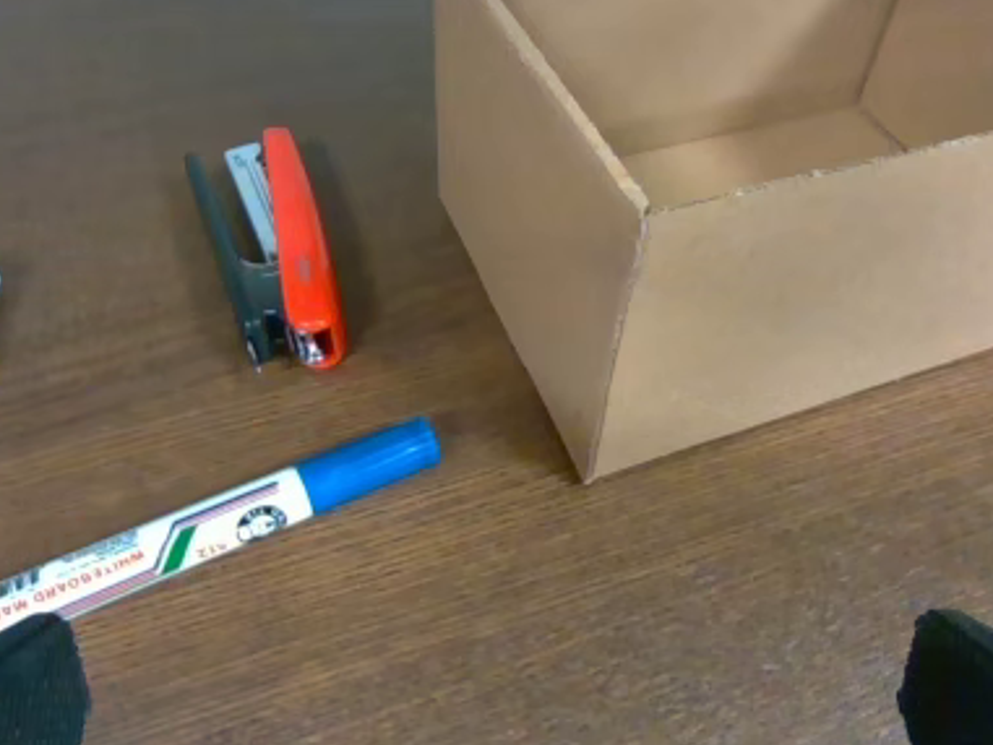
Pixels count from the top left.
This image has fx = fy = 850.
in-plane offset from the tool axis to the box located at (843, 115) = right: 0.142 metres, up: 0.007 metres
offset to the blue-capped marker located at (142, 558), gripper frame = left: 0.090 metres, down: 0.066 metres, forward: 0.096 metres
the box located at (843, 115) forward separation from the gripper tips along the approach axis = 0.294 metres
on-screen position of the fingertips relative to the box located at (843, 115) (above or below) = below
